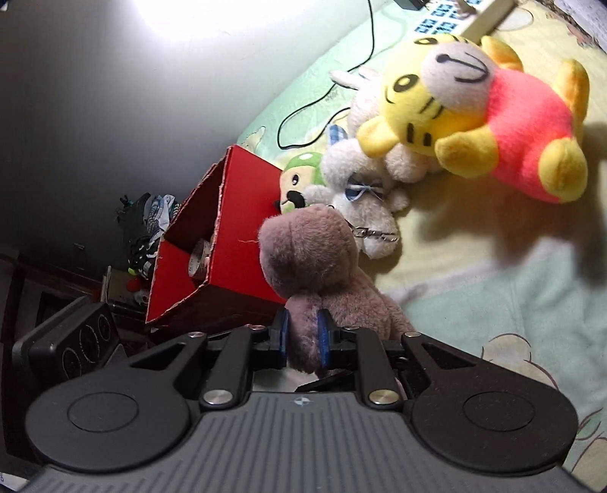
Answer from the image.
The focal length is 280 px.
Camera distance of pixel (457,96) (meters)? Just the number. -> 0.15
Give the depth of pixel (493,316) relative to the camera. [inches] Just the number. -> 7
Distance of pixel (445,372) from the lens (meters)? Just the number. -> 0.06
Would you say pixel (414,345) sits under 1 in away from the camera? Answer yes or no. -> no
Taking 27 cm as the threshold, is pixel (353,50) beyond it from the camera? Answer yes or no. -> yes
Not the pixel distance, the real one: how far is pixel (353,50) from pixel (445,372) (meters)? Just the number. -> 0.59
